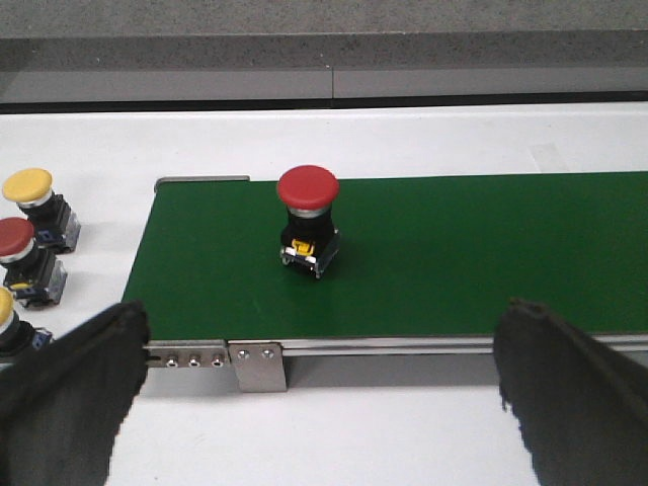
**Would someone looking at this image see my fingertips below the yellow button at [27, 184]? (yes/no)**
yes

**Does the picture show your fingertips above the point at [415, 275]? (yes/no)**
no

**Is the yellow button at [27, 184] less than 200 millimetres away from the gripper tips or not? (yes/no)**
no

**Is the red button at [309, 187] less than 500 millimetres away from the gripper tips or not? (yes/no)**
yes

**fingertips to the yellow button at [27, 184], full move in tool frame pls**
235 millimetres left, 42 millimetres down and 297 millimetres forward

